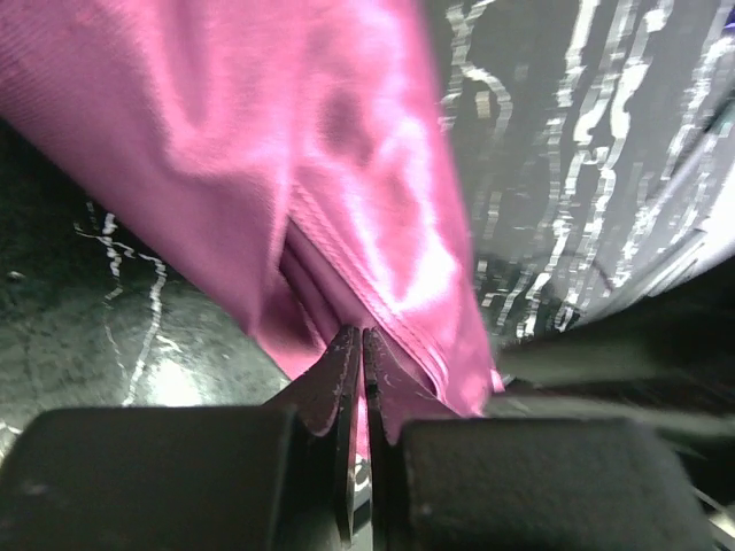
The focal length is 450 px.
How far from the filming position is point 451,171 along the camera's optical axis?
17.8 centimetres

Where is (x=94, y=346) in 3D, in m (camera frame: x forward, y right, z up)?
(0.114, -0.071, -0.017)

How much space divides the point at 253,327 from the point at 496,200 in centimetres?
13.4

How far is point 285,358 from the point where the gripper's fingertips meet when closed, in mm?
27

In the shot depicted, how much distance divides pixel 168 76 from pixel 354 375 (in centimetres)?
7.5

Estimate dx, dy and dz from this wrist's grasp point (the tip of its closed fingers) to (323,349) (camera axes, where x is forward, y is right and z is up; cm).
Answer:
(0.4, -1.4, -0.5)

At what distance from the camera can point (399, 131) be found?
0.139 m

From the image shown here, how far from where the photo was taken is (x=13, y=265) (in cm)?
9.4

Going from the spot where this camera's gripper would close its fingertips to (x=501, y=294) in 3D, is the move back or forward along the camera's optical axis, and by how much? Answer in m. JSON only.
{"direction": "forward", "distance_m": 0.115}

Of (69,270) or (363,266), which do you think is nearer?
(69,270)

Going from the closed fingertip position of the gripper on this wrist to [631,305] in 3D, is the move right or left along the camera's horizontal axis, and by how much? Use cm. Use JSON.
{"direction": "right", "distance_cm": 9.6}

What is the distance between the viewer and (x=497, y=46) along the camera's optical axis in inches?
6.53

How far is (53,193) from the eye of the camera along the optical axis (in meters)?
0.094

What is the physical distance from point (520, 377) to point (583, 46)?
0.154 m

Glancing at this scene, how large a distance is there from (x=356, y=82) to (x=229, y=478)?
0.117 meters

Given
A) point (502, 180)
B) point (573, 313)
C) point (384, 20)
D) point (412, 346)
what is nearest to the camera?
point (384, 20)

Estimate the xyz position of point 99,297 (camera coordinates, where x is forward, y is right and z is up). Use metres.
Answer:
(0.109, -0.066, -0.004)

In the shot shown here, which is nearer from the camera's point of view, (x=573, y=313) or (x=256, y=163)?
(x=256, y=163)

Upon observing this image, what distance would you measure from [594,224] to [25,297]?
324mm

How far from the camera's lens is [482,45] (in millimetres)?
160

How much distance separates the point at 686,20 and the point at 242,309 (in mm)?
313

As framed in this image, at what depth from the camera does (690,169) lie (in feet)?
1.392

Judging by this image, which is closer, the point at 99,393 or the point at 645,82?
the point at 99,393

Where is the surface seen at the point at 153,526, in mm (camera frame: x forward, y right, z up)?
(28, -14, -16)

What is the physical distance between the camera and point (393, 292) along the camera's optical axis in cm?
15.7

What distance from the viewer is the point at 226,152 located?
106 millimetres

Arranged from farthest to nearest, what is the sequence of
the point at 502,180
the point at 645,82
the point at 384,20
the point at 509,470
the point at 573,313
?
1. the point at 573,313
2. the point at 645,82
3. the point at 502,180
4. the point at 384,20
5. the point at 509,470
